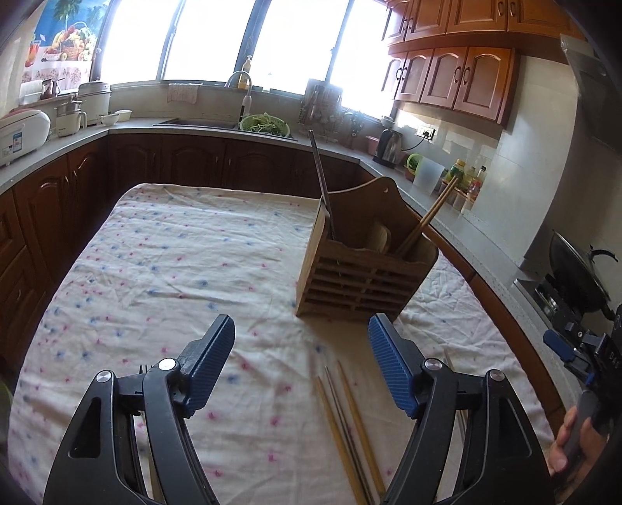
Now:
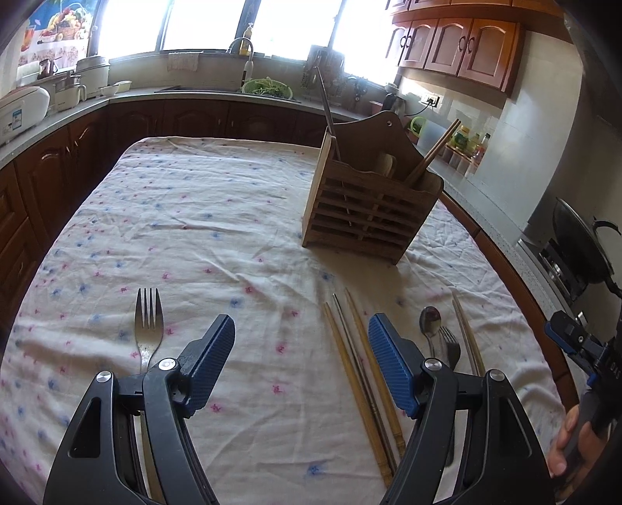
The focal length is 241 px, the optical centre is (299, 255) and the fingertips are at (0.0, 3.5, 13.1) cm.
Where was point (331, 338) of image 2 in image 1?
[322, 411]
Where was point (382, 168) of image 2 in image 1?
[376, 243]
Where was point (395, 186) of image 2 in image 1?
[389, 261]
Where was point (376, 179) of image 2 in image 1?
[370, 256]
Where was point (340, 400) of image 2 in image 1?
[329, 465]
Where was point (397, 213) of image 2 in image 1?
[390, 285]
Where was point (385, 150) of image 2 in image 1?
[380, 218]
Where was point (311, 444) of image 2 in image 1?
[302, 502]
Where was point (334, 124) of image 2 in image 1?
[328, 192]
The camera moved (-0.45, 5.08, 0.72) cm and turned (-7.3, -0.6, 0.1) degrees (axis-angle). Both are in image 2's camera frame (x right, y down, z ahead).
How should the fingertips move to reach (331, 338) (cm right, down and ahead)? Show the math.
Match in image 1: (322, 411)
Lens distortion: too large to triangulate
Depth ≈ 21.3 cm
Right of the camera ≈ 3.0 cm
Down from the camera ≈ 7.8 cm
From the fingertips = (right, down, depth) − fingertips = (3.0, 7.8, 21.3) − (0.0, 3.5, 13.1) = (3.0, 4.3, 8.2) cm
Between the fingers? no
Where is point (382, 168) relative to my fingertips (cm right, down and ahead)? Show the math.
Match in image 1: (376, 243)
Lens distortion: too large to triangulate
Depth ≈ 25.2 cm
Right of the camera ≈ 9.6 cm
Down from the camera ≈ -10.0 cm
From the fingertips = (right, down, depth) − fingertips = (9.6, -10.0, 25.2) − (0.0, 3.5, 13.1) = (9.6, -13.5, 12.1) cm
Between the fingers? no
